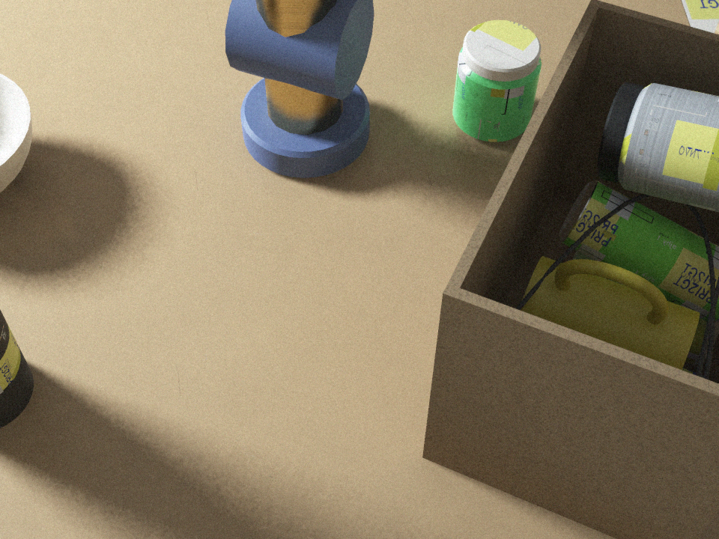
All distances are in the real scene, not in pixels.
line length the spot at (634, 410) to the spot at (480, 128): 0.417 meters.
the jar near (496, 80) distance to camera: 0.904 meters.
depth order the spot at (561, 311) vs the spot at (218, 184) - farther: The spot at (218, 184).
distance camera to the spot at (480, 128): 0.952 meters.
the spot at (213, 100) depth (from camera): 1.002 meters.
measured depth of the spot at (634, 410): 0.600 meters.
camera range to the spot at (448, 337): 0.629 meters.
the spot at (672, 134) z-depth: 0.677 meters.
